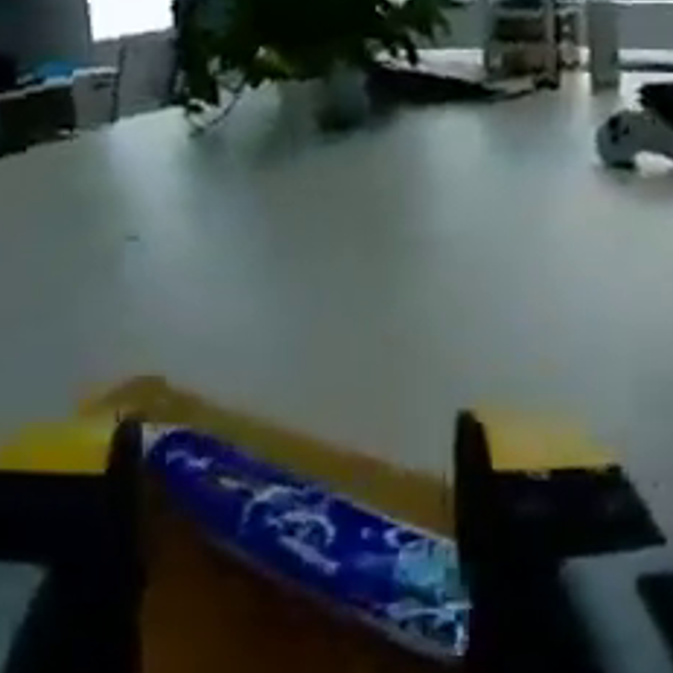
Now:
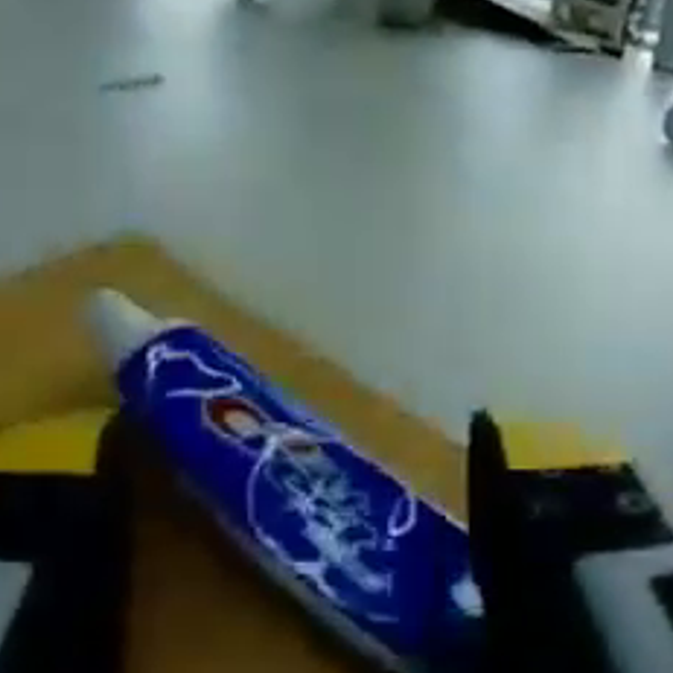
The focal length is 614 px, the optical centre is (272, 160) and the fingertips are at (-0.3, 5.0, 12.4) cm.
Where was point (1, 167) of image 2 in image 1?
[22, 343]
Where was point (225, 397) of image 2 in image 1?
[247, 486]
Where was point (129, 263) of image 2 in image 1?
[145, 400]
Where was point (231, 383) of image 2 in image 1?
[252, 476]
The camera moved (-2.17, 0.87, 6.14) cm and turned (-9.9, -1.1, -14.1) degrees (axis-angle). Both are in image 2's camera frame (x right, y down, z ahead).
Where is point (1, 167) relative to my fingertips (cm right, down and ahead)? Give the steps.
Same point in image 1: (22, 343)
Lens distortion: too large to triangulate
Depth by eye: about 31.9 cm
Right of the camera: about -15.2 cm
Down from the camera: about 0.4 cm
Offset = (right, down, depth) - fingertips = (-15.2, 0.4, 31.9) - (-0.3, 5.0, 12.4) = (-14.9, -4.6, 19.5) cm
Between the fingers? no
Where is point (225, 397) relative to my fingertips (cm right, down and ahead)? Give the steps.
Same point in image 1: (247, 486)
Lens distortion: too large to triangulate
Depth by eye: about 13.1 cm
Right of the camera: about -1.1 cm
Down from the camera: about 5.3 cm
Offset = (right, down, depth) - fingertips = (-1.1, 5.3, 13.1) - (-0.3, 5.0, 12.4) = (-0.8, 0.3, 0.7) cm
Between the fingers? maybe
